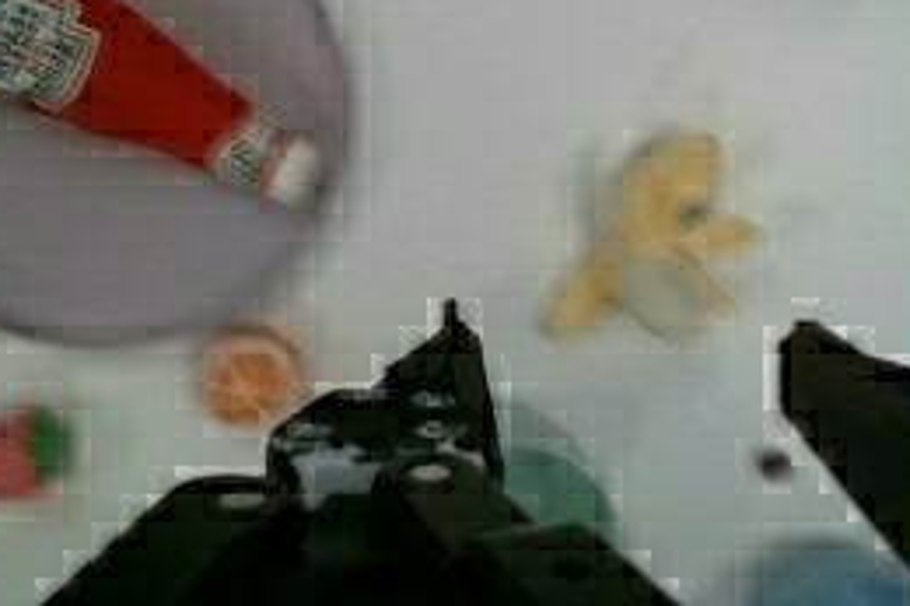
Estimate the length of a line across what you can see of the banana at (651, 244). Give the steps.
Physical span ≈ 7.9 cm
Edge pixels: (588, 215), (721, 277)
Span in the image = √((721 - 588)² + (277 - 215)²) = 147 px
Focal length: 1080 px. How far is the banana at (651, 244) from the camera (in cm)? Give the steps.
Distance = focal length · physical span / span in the image = 1080 · 7.9 / 147 = 58.0 cm
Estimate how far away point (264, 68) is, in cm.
57.3
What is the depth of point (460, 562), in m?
0.088
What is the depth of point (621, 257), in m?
0.579
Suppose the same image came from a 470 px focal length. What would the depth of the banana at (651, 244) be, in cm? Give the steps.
Distance = focal length · physical span / span in the image = 470 · 7.9 / 147 = 25.3 cm
